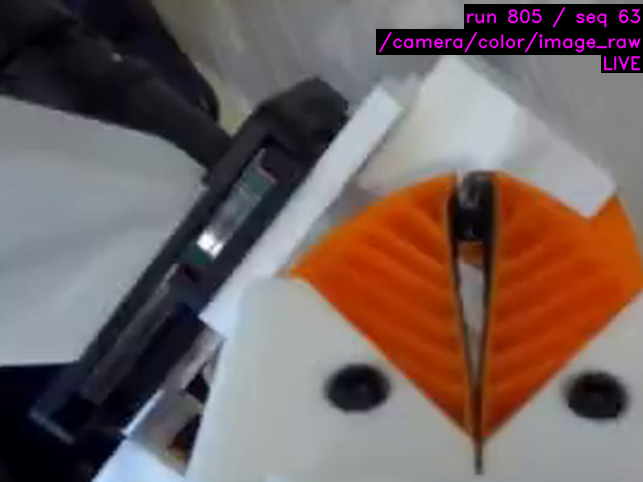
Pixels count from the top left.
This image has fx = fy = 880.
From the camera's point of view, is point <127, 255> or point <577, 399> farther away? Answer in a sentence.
Between point <577, 399> and point <127, 255>, the more distant from the lens is point <127, 255>.
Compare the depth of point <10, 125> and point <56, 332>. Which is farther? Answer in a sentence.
Given point <10, 125> and point <56, 332>, the farther one from the lens is point <56, 332>.
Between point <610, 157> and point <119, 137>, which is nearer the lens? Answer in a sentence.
Between point <119, 137> and point <610, 157>, the one more in the foreground is point <119, 137>.
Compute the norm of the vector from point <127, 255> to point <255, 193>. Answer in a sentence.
The estimated distance from point <255, 193> to point <127, 255> is 0.031 meters.
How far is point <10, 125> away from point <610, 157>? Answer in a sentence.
Measured point to point, point <10, 125> and point <610, 157> are 0.262 meters apart.
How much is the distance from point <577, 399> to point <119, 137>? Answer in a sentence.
The real-world distance between point <577, 399> and point <119, 137> is approximately 0.118 meters.
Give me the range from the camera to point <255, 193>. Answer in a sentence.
Relative to the camera, point <255, 193> sits at a depth of 0.203 meters.
